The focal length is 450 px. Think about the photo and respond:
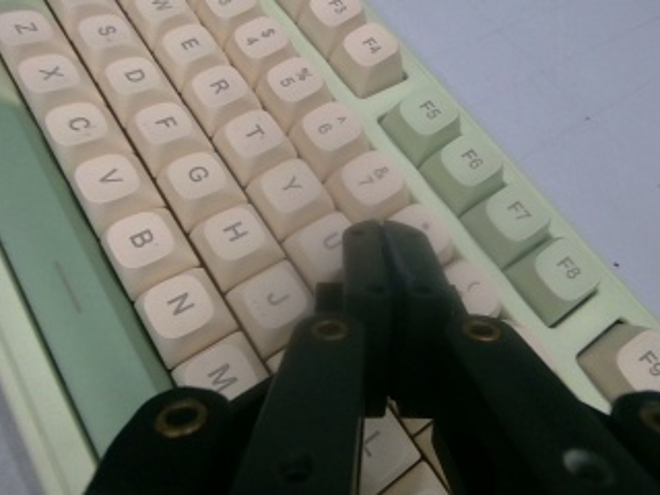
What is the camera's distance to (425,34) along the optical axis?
20.2 cm

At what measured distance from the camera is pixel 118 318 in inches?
3.89

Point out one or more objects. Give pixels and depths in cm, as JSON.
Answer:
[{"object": "keyboard", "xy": [163, 186], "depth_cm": 11.5}]

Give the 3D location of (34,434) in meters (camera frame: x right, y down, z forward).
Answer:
(-0.061, 0.038, 0.094)

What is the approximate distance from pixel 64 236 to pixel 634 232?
0.191 meters

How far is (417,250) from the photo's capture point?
3.40 inches

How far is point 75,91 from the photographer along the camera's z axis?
0.121 metres

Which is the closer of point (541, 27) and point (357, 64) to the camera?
point (357, 64)

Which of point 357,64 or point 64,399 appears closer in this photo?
point 64,399

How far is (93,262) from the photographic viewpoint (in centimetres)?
10.4

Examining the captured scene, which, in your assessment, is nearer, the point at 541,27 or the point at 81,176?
the point at 81,176

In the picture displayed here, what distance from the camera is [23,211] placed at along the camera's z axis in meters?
0.106

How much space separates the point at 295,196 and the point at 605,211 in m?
0.131

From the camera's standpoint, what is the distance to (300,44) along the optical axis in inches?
5.62

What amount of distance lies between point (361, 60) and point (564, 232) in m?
0.075

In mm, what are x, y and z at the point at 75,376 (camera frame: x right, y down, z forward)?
(-52, 26, 93)

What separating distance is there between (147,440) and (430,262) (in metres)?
0.054

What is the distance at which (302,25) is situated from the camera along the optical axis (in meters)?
0.145
